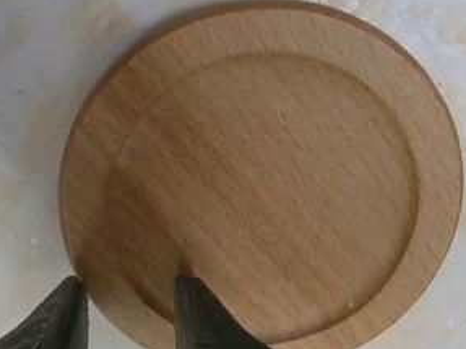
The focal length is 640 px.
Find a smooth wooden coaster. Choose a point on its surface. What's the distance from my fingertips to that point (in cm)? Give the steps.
Where the fingertips would meet: pixel (131, 291), depth ≈ 14.9 cm
Smooth wooden coaster: pixel (268, 151), depth ≈ 14.0 cm
Ahead = object depth − fingertip depth = 14.0 − 14.9 = -0.9 cm
Right of the fingertips ≈ 3.0 cm
Down from the fingertips ≈ -3.2 cm
Straight-line distance = √(ahead² + right² + down²) = √((-0.9)² + 3.0² + (-3.2)²) = 4.5 cm
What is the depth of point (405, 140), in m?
0.14
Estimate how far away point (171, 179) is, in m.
0.14
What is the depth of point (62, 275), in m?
0.16
